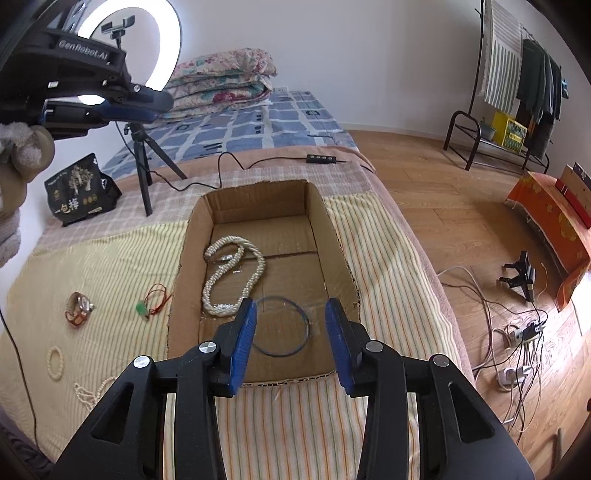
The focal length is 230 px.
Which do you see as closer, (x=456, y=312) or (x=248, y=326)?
(x=248, y=326)

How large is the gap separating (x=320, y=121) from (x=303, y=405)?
862 mm

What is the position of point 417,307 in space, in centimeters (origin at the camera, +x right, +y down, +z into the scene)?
(15.6, 7.6, 24.3)

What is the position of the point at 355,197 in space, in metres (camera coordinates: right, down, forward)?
(0.114, -0.085, 0.382)

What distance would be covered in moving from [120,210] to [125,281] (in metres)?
0.231

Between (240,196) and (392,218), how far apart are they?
9.47 inches

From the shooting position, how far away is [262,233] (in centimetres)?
32.8

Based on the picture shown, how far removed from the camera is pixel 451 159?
1258 mm

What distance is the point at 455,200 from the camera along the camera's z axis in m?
0.924

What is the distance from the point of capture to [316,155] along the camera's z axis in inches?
19.29

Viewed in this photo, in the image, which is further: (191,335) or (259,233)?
(259,233)

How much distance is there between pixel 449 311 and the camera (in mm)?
250

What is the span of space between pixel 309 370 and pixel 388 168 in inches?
45.93

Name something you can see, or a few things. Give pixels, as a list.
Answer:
- small pearl bracelet [55, 363]
- watch-like bracelet [78, 308]
- twisted pearl necklace [229, 273]
- black bag [83, 192]
- thin dark bangle [282, 325]
- pearl chain [92, 391]

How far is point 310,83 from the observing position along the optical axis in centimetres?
124.3

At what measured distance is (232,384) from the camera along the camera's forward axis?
0.212 ft

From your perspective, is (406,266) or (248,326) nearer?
(248,326)

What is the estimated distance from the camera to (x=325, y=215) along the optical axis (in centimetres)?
26.9
